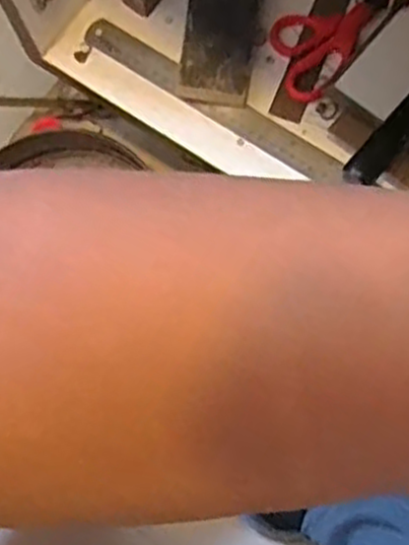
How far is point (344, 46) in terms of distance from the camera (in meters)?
0.665

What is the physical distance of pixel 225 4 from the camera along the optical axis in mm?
673

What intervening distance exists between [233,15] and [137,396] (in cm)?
57.7

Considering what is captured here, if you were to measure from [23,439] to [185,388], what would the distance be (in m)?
0.033

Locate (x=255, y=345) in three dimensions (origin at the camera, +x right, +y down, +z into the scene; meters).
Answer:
(0.010, 0.015, 0.153)

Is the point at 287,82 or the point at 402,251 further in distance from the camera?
the point at 287,82

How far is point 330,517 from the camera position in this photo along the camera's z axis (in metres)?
0.586

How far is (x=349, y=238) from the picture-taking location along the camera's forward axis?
15.6cm

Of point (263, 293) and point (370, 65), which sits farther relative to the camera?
point (370, 65)

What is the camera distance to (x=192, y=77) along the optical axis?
64.6cm

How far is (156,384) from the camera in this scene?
151 millimetres

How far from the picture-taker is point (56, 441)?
14.9 cm

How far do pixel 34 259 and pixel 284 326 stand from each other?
51 mm

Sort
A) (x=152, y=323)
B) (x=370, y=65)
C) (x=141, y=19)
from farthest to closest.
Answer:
(x=141, y=19) → (x=370, y=65) → (x=152, y=323)

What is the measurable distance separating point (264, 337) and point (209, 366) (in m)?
0.013

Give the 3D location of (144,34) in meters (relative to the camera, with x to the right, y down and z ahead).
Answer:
(-0.052, -0.209, 0.702)

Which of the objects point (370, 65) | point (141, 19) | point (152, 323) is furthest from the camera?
point (141, 19)

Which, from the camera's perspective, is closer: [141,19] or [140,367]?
[140,367]

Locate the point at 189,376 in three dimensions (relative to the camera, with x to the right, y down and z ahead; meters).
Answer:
(-0.003, 0.021, 0.152)

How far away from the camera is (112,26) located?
704 mm

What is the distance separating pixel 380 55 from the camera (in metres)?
0.614

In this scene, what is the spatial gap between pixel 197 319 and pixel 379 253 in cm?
4.0

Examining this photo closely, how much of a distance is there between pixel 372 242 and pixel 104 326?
57 millimetres
